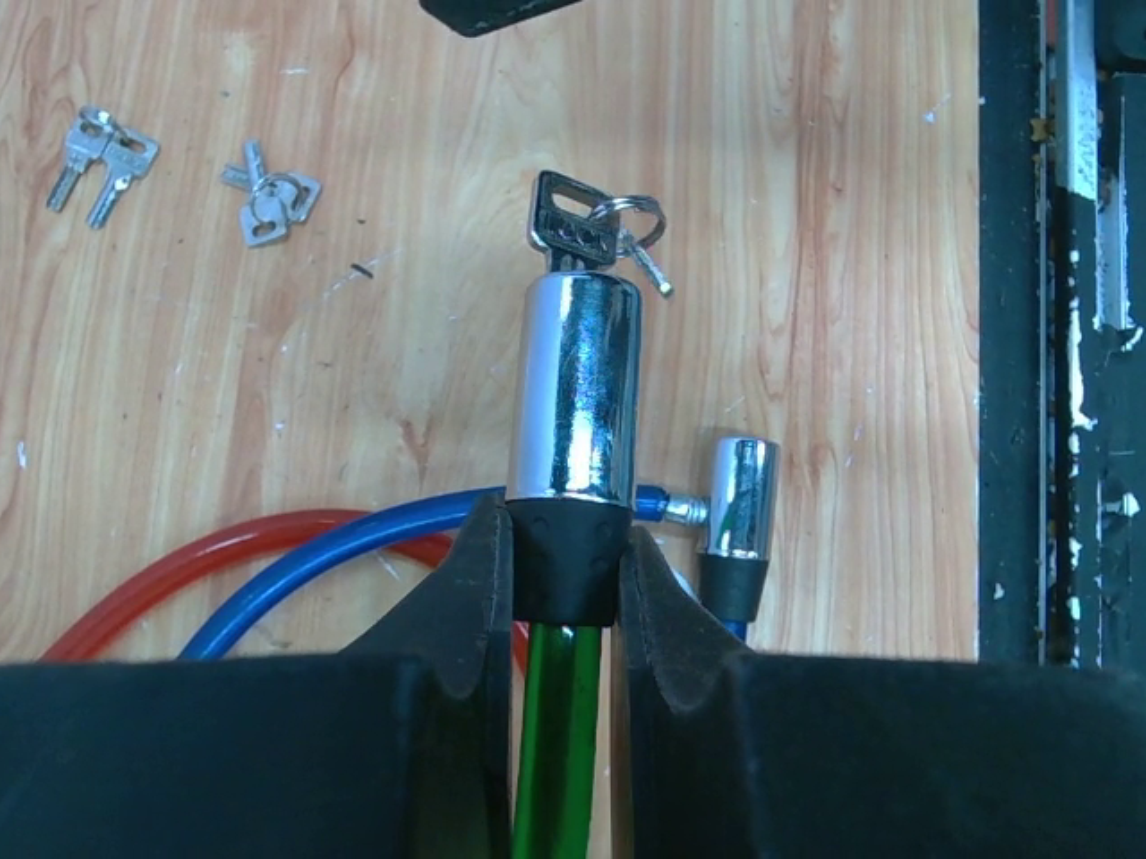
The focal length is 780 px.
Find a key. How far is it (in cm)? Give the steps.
Pixel: (90, 133)
Opposite edges: (47, 205), (103, 112)
Size in pixels = sqrt((103 - 47)^2 + (205 - 112)^2) = 109 px
Physical size ≈ 4.3 cm
Depth = focal length * physical size / size in pixels = 780 * 4.3 / 109 = 30.8 cm
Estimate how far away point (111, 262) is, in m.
0.296
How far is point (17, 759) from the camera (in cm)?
3.2
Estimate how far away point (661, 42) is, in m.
0.304
